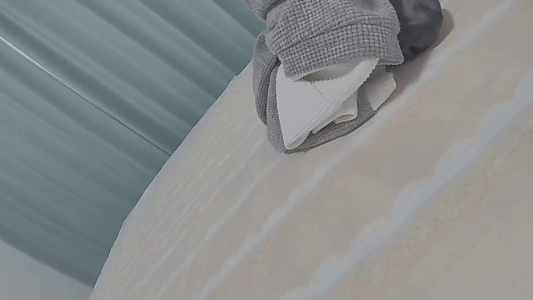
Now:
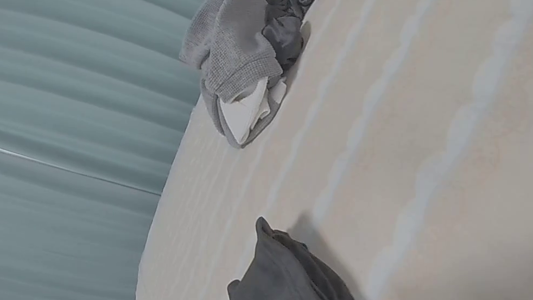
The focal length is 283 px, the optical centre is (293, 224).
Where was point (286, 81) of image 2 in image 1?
[399, 79]
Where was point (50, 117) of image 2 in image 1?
[84, 37]
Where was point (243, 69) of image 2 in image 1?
[344, 31]
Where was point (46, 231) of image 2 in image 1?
[44, 154]
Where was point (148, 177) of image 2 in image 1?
[166, 134]
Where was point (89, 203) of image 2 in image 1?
[96, 139]
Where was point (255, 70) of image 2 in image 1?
[364, 41]
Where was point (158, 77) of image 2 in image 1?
[209, 33]
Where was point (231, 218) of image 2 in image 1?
[237, 258]
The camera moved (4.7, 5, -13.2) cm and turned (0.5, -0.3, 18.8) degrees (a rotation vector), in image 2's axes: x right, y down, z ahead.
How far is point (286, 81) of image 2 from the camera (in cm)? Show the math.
Match in image 1: (399, 79)
Lens distortion: too large to triangulate
Estimated depth ≈ 32.2 cm
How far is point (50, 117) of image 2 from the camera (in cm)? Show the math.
Match in image 1: (84, 37)
Lens distortion: too large to triangulate
Estimated depth ≈ 116.0 cm
